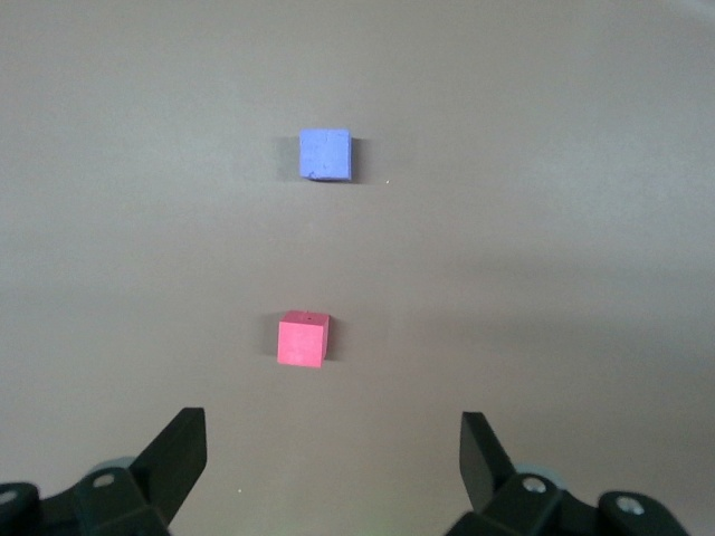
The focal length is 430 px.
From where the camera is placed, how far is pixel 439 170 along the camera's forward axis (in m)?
0.59

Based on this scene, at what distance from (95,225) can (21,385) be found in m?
0.29

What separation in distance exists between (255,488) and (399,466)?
232mm

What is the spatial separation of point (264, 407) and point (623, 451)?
21.49 inches

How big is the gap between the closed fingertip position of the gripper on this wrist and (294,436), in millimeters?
543

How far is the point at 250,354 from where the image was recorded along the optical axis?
648mm

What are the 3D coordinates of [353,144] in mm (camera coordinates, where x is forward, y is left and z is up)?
(593, 10, 176)

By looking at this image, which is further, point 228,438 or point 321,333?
point 228,438

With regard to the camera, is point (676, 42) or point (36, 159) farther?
point (36, 159)

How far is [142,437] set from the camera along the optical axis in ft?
2.23

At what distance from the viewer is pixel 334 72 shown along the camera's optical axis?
0.58 m

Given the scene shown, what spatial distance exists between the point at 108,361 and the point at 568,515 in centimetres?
71.4

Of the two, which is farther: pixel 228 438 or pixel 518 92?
pixel 228 438

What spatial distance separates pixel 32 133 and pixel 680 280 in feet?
3.08

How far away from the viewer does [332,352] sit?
641 mm

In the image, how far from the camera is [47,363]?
66.6 cm

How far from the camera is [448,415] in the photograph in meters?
0.65

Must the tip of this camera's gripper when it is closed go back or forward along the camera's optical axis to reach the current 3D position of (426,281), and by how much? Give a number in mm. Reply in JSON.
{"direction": "forward", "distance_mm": 454}

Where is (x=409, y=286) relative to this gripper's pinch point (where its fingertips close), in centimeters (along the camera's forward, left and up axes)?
(45.6, -7.9, 4.3)

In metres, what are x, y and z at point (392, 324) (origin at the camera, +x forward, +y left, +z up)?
(0.630, -0.046, -0.075)

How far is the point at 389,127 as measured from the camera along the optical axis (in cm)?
58.7

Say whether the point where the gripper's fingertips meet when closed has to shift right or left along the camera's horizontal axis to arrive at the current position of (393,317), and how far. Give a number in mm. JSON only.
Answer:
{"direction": "right", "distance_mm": 58}

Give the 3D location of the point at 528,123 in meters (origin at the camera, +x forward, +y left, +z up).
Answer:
(0.578, -0.225, 0.201)

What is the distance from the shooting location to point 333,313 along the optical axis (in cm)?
63.2

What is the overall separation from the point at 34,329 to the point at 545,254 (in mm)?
770
